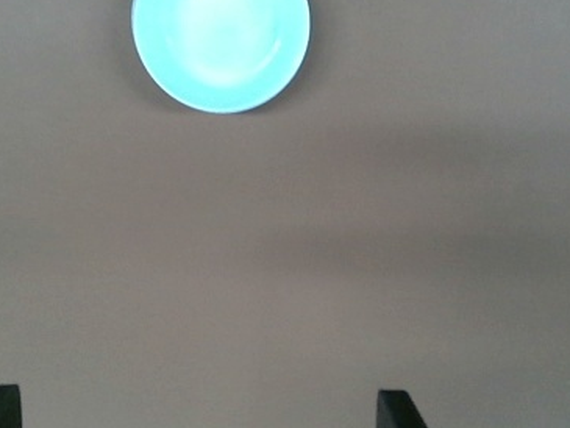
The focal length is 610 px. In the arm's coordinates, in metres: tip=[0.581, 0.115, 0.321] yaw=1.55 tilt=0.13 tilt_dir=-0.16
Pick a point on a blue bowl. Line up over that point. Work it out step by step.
Blue bowl: at (220, 19)
Where the gripper would land: (233, 156)
Offset right in the picture ~ -0.007 m
Offset up in the picture ~ 0.106 m
Picture right, in the arm's axes = (cos(yaw), sin(yaw)) = (cos(1.55), sin(1.55)) = (0.021, 1.000)
Picture up, in the arm's axes = (-sin(yaw), cos(yaw)) = (-1.000, 0.021)
Move = offset right * picture right + offset up * picture up = -0.007 * (0.021, 1.000) + 0.106 * (-1.000, 0.021) = (-0.106, -0.005) m
Target = tip + move = (0.581, 0.115) + (-0.106, -0.005) = (0.475, 0.110) m
Length of the move = sqrt((-0.106)**2 + (-0.005)**2) = 0.106 m
Lined up to begin with (within 0.02 m)? 0.106 >= 0.02, so no
